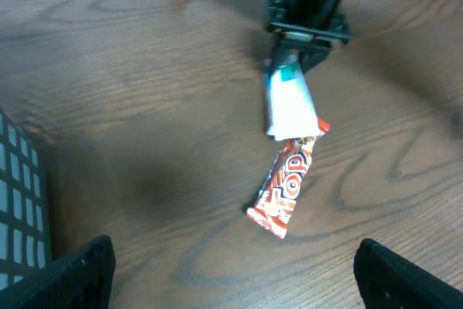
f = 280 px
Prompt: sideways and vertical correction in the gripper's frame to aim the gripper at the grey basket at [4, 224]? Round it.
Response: left by 0.17 metres; down by 0.07 metres

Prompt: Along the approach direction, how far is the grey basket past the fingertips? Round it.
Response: ~0.09 metres

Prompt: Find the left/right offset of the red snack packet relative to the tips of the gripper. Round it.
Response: right by 0.04 metres

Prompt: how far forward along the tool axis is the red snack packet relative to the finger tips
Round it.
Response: ~0.21 metres

